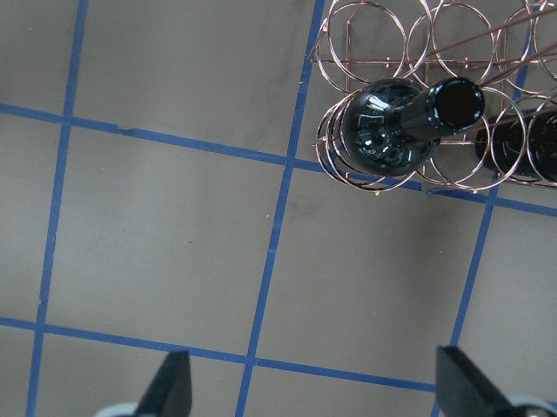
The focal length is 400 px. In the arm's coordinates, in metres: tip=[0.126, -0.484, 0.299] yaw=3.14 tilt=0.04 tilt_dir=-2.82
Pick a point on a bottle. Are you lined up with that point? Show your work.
Bottle: pixel (395, 123)
Going straight down, the gripper lands at: (281, 238)
Error right in the image: about 0.069 m
Error up in the image: about 0.105 m
Image right, in the arm's axes = (cos(yaw), sin(yaw)) = (cos(3.14), sin(3.14)) = (-1.000, 0.002)
Image up, in the arm's axes = (-sin(yaw), cos(yaw)) = (-0.002, -1.000)
Move = error right * image right + error up * image up = 0.069 * (-1.000, 0.002) + 0.105 * (-0.002, -1.000) = (-0.069, -0.105) m
New position = tip + move = (0.126, -0.484) + (-0.069, -0.105) = (0.057, -0.589) m
Length of the move = sqrt((-0.069)^2 + (-0.105)^2) = 0.126 m
Lined up (within 0.02 m)? 0.126 >= 0.02, so no
